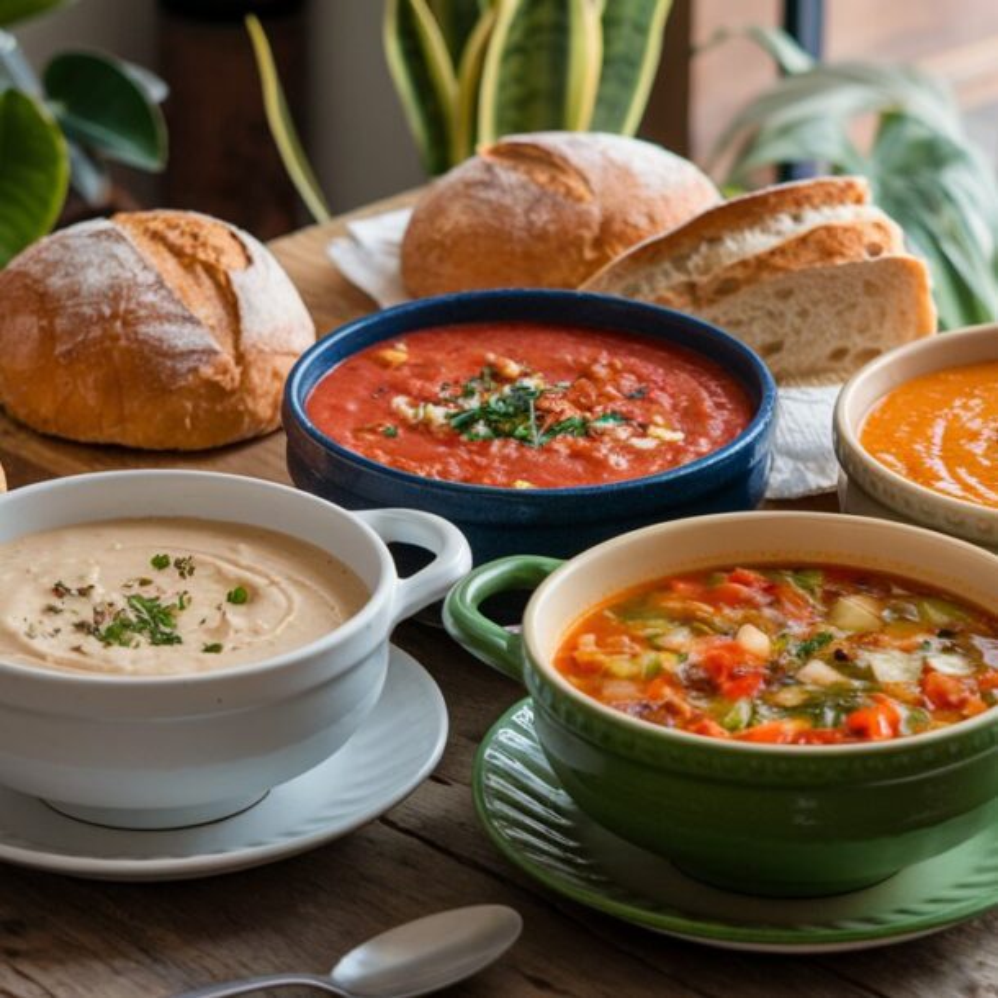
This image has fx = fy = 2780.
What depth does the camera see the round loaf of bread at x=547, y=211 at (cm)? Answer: 117.2 centimeters
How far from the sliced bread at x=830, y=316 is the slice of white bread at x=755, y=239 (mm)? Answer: 43 millimeters
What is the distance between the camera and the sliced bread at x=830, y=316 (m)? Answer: 1.113 meters
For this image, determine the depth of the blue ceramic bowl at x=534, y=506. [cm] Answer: 92.7 centimeters
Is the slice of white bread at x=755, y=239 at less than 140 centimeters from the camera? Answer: yes
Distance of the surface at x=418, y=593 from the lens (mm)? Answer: 837 millimeters
